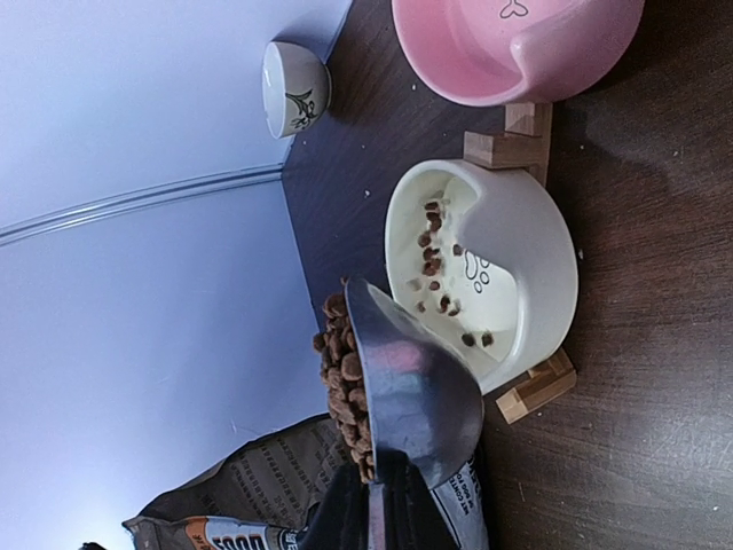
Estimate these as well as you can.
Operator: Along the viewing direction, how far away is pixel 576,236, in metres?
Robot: About 0.179 metres from the camera.
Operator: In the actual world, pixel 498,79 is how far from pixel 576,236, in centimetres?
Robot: About 8.6 centimetres apart.
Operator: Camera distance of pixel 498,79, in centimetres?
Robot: 15.8 centimetres, roughly.
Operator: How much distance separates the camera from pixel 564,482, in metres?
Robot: Looks like 0.212 metres.
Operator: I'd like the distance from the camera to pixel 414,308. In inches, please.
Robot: Roughly 10.1 inches.
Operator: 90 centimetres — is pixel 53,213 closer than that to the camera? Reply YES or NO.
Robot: YES
